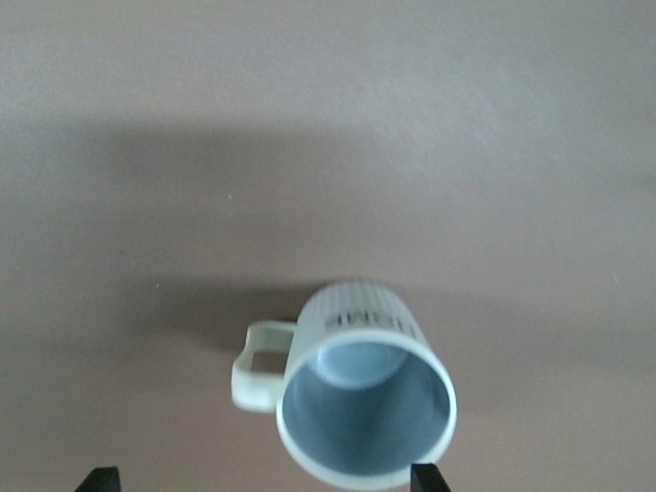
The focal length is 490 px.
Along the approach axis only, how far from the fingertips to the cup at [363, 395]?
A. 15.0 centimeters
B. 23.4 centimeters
A.

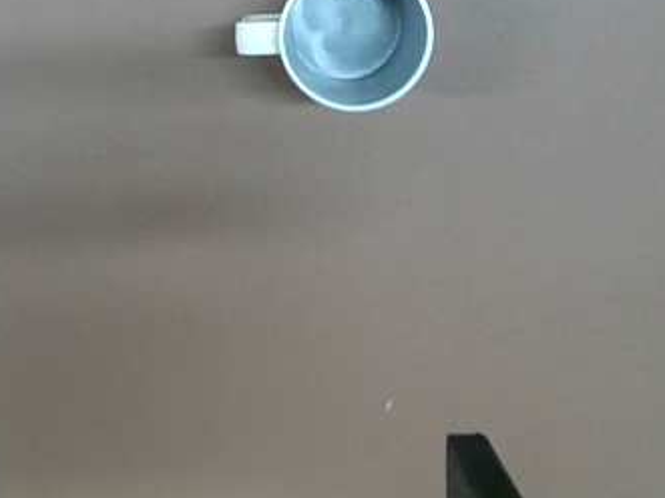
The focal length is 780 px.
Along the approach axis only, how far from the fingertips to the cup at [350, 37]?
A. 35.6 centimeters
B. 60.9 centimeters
A.

